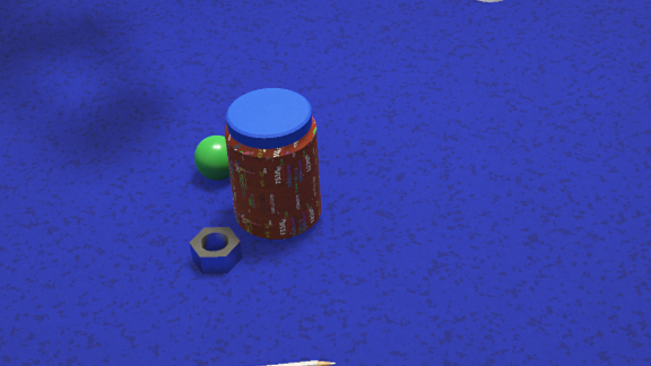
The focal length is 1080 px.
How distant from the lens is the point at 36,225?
1.00 metres

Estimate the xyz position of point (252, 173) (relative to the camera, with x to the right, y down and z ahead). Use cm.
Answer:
(-6.2, -0.8, 92.1)

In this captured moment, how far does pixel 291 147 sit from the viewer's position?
2.989 feet

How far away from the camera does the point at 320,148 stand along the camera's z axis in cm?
107.5

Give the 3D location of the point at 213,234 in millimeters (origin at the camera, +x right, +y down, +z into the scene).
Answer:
(-99, 45, 954)

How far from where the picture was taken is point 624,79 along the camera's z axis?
114.4cm

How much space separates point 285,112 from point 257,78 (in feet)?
0.87

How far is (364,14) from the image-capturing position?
4.187 feet

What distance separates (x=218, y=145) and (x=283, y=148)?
0.418 feet

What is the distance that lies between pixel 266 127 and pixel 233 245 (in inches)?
4.34

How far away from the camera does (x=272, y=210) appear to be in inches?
37.14

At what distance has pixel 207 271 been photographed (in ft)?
3.08

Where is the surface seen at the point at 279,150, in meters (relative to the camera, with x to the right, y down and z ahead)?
(-0.038, -0.027, 0.908)

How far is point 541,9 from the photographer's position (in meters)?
1.26

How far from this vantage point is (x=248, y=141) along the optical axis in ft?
2.97
